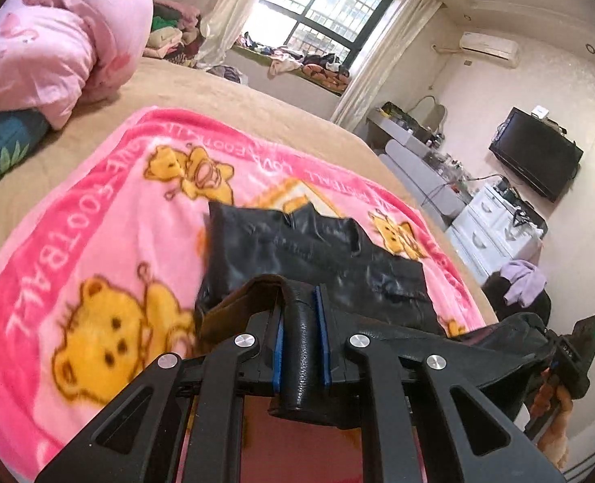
What distance separates the spot at x=258, y=61 from the camera? Report lengths in mm. Digits only.
Answer: 2205
Give me the depth of the spot at x=140, y=168. Report lengths in mm. Digits only.
Answer: 393
how far away is the spot at x=141, y=206 from the spot at x=185, y=135
Report lengths in mm. Digits only.
Answer: 295
Depth comparison between the spot at x=305, y=26 and the spot at x=141, y=206: which is farther?
Answer: spot at x=305, y=26
